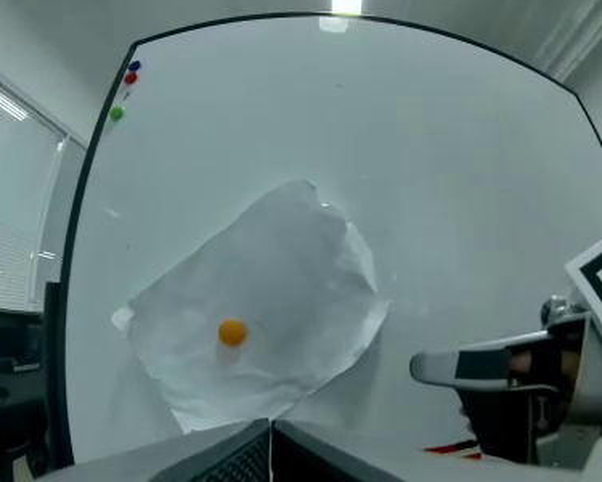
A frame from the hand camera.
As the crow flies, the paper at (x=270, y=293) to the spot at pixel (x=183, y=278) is ten centimetres.
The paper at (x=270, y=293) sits twenty-six centimetres from the camera.
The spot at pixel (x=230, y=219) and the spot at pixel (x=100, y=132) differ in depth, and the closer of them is the spot at pixel (x=230, y=219).
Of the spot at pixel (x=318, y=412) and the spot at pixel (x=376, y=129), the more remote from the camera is the spot at pixel (x=376, y=129).
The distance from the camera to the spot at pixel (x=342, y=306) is twenty-five centimetres.
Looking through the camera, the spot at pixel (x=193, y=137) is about thirty-three centimetres away.
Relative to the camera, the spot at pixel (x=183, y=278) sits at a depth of twenty-five centimetres.
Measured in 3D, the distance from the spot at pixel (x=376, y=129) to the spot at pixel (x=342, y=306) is twenty-six centimetres.
